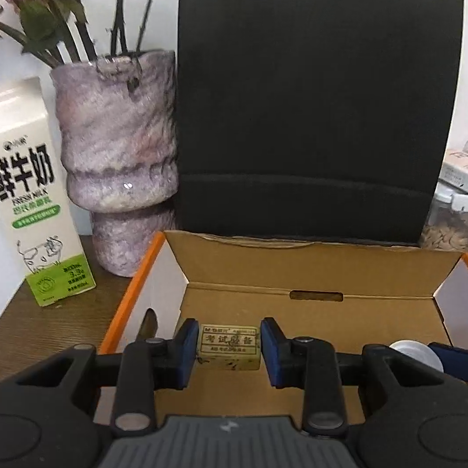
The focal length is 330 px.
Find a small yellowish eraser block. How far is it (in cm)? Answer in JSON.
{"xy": [229, 341], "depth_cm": 13.5}
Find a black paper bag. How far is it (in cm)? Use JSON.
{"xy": [315, 119], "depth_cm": 26.1}
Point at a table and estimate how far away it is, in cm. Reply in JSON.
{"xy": [11, 326], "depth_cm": 29.6}
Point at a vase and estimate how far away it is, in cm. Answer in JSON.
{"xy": [117, 145], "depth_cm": 26.7}
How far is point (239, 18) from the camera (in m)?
0.220
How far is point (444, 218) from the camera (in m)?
0.313
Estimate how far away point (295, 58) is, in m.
0.235
